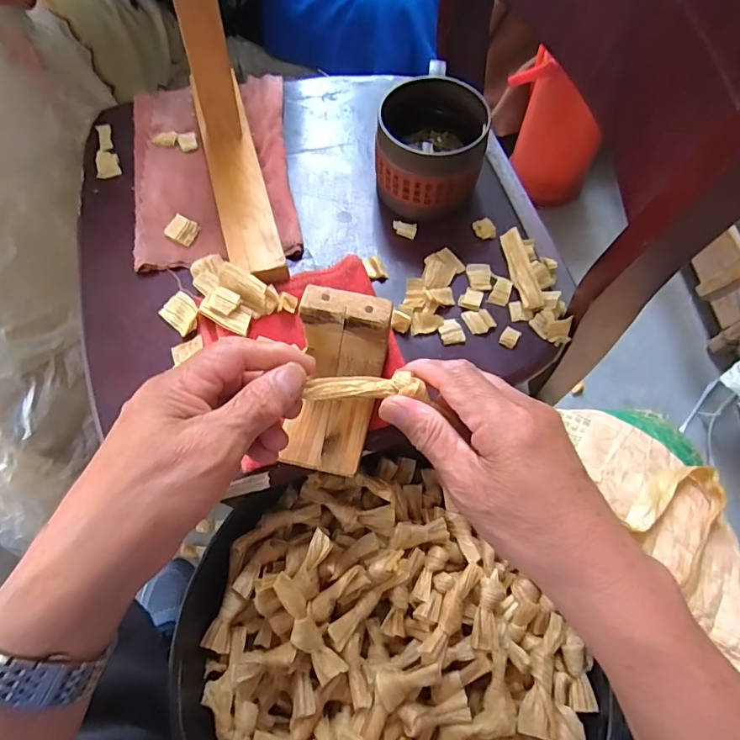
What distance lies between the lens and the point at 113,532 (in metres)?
0.193

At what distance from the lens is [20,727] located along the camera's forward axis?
0.613ft

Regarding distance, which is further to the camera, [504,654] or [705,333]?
[705,333]

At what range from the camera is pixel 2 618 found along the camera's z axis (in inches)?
7.14

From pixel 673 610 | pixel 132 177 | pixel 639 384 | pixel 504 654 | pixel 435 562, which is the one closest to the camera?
pixel 673 610

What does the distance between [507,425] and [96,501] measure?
0.608 ft

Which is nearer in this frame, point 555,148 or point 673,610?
point 673,610

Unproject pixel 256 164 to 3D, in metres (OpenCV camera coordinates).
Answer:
(-0.107, -0.192, 0.443)

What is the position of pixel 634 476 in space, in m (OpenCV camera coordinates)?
(0.347, 0.140, 0.621)

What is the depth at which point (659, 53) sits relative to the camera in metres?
0.291

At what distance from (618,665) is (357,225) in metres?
0.374

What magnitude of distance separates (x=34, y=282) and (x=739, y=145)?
57.5 centimetres

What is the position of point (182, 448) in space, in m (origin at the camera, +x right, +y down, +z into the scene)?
(-0.083, 0.035, 0.210)

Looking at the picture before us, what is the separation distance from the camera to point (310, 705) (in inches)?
14.11

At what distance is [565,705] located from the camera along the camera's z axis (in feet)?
1.170

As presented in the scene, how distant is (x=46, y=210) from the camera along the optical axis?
460mm

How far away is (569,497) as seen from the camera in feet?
0.731

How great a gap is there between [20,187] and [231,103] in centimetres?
20.9

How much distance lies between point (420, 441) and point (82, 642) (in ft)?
0.577

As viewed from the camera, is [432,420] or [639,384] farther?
[639,384]

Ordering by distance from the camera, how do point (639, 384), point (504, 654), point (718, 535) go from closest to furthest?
point (504, 654)
point (718, 535)
point (639, 384)

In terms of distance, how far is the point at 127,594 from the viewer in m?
0.215

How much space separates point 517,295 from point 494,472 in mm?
226
